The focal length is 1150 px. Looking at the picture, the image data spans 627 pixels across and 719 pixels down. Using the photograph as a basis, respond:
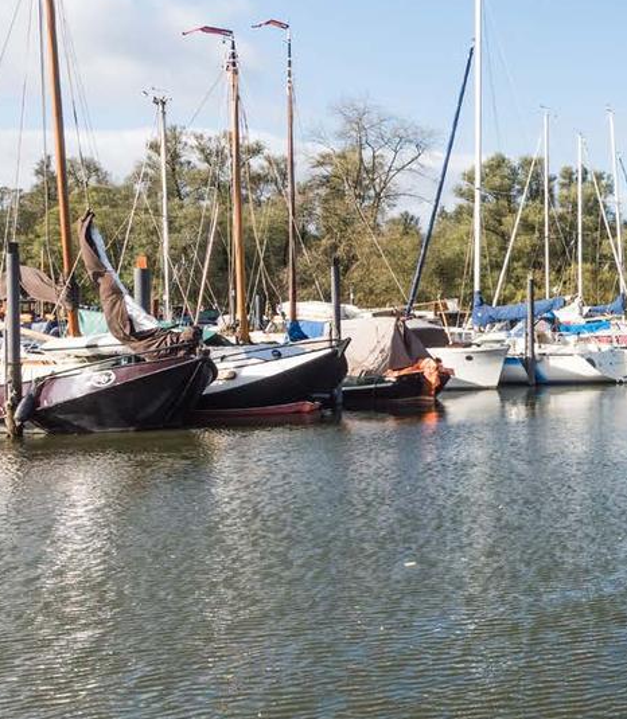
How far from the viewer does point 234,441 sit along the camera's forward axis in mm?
28825

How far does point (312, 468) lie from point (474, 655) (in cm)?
1295

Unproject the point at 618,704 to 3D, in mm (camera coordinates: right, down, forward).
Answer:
(2591, 2908, 10025)

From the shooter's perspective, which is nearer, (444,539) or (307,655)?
(307,655)

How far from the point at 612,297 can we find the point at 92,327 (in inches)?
1827

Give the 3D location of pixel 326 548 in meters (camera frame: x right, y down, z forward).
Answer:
(0.20, 2.61, 16.51)

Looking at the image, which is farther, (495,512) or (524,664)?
(495,512)

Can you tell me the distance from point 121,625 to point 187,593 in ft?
4.53

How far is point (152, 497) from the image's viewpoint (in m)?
21.1

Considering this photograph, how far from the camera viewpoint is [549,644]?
11.8 m

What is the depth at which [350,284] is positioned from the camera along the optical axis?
7030 cm

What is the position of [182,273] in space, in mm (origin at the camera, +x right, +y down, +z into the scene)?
(-7892, -5258, 70542)

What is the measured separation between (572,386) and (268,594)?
105ft

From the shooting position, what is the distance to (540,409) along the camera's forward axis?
120 ft

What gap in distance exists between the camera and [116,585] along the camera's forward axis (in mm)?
14846

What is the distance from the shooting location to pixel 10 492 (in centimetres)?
2226

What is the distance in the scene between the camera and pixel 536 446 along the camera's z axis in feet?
90.2

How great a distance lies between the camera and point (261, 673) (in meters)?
11.2

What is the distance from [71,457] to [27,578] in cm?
1139

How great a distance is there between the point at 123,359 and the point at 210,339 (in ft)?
26.9

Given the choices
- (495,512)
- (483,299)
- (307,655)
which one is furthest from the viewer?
(483,299)

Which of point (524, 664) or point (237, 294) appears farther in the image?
point (237, 294)

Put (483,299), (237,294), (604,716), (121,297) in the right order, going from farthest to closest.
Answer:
(483,299) > (237,294) > (121,297) > (604,716)
